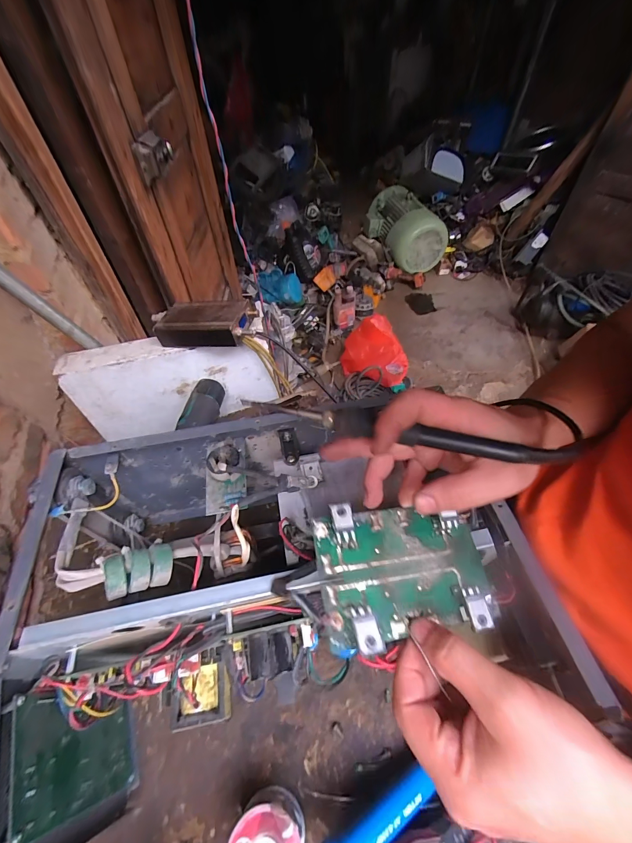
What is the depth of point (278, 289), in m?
1.774
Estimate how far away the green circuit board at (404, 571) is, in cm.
24.4
